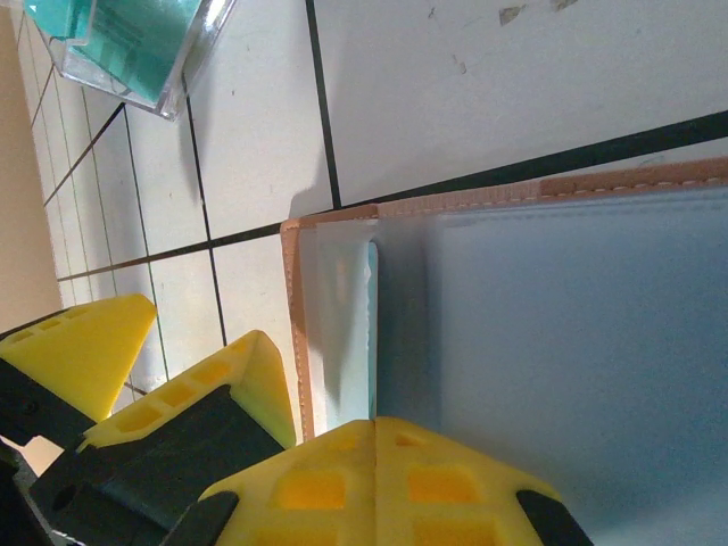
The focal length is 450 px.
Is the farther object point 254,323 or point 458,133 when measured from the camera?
point 254,323

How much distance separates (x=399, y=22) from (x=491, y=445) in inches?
4.11

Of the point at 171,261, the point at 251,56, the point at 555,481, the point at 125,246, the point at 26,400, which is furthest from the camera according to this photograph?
the point at 125,246

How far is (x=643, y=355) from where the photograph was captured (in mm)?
76

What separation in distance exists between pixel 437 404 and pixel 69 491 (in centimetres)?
8.9

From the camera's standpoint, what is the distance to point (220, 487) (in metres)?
0.065

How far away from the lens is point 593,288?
0.080m

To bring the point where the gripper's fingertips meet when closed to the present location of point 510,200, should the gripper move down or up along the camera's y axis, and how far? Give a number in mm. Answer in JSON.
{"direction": "up", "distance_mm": 50}

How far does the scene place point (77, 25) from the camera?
0.605 feet

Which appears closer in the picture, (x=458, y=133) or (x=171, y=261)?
(x=458, y=133)

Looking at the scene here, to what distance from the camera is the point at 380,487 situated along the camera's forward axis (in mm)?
63

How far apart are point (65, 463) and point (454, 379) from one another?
0.322 ft

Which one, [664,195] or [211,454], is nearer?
[664,195]

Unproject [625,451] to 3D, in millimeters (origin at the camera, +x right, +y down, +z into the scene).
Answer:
(47, 31, 81)

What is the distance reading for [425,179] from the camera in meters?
0.113

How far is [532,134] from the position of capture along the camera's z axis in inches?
3.57

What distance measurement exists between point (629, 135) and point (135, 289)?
1.059 ft

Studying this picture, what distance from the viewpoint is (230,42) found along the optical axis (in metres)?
0.174

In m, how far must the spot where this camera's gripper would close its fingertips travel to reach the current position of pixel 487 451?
0.028

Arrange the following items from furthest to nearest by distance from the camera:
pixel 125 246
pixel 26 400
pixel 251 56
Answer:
pixel 125 246, pixel 26 400, pixel 251 56

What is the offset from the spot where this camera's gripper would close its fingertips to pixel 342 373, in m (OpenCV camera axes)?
(-0.009, -0.004, 0.049)

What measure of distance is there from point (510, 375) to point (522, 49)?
0.067 metres

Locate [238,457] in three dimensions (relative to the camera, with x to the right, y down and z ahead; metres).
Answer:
(-0.035, 0.051, 0.126)

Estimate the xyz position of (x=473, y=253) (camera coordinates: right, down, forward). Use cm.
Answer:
(2.4, -0.5, 9.9)

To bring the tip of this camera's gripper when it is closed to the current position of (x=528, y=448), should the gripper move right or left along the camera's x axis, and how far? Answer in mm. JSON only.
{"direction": "right", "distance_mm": 33}

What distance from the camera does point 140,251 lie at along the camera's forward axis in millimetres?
299
